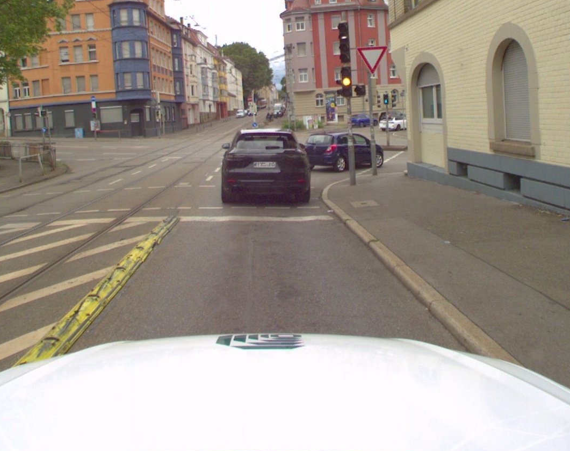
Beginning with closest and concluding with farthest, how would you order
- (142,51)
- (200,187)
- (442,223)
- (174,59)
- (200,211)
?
(442,223)
(200,211)
(200,187)
(142,51)
(174,59)

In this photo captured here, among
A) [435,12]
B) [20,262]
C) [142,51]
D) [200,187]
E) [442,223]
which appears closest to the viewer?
[20,262]

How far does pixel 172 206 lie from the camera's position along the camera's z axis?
11079mm

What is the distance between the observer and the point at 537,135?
823 cm

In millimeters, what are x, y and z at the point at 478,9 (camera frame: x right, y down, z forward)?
(3648, -4023, 9569)

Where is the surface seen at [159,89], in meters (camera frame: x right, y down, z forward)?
(-15.72, -16.56, 61.85)

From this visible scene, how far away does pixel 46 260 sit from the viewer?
21.9 feet

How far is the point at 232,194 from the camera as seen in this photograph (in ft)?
35.9

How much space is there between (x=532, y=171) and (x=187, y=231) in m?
5.54

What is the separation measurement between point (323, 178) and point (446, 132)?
5930 millimetres

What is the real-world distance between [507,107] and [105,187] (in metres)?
11.1

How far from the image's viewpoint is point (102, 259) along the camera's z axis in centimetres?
662

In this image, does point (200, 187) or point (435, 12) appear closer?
point (435, 12)

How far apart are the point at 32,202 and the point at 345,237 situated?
887cm

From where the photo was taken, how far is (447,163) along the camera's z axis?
1222 cm

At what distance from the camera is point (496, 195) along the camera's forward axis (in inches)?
388

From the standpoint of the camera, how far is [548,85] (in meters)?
7.72

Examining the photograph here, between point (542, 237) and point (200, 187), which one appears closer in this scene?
point (542, 237)

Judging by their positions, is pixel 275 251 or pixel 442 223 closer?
pixel 275 251

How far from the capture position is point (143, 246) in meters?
7.06

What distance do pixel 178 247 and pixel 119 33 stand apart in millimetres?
51410

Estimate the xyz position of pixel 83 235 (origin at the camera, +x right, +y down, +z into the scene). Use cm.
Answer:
(-321, 14, 818)

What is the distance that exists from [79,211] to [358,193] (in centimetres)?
629
